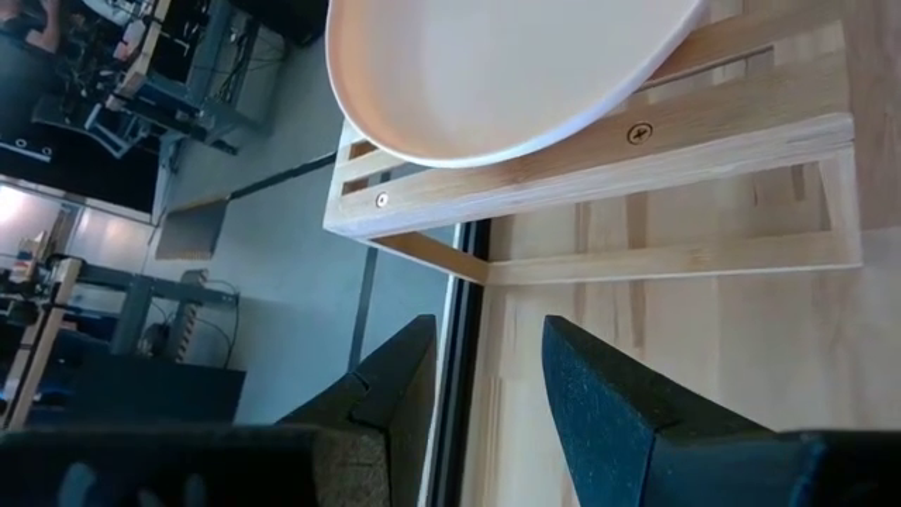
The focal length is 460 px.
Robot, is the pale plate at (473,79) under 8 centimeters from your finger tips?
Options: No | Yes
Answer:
No
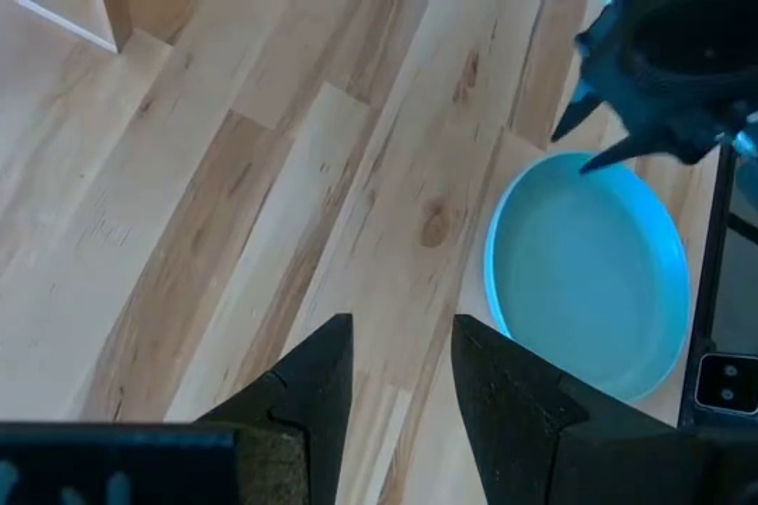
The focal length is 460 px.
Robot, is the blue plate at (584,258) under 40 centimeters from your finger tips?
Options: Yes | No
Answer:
Yes
